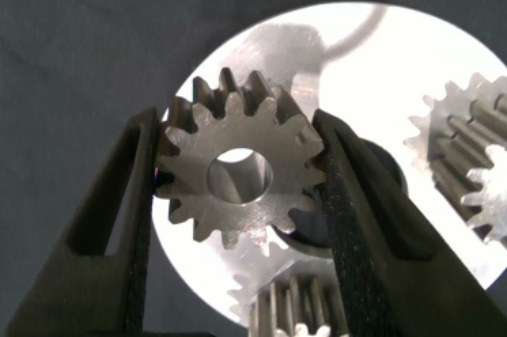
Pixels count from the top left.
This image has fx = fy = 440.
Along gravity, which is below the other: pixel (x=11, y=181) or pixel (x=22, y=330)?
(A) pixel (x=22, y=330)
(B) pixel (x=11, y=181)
(B) pixel (x=11, y=181)

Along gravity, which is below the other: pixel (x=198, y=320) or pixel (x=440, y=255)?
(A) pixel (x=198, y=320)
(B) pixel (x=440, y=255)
(A) pixel (x=198, y=320)

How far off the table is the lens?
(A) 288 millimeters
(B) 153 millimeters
(B) 153 millimeters

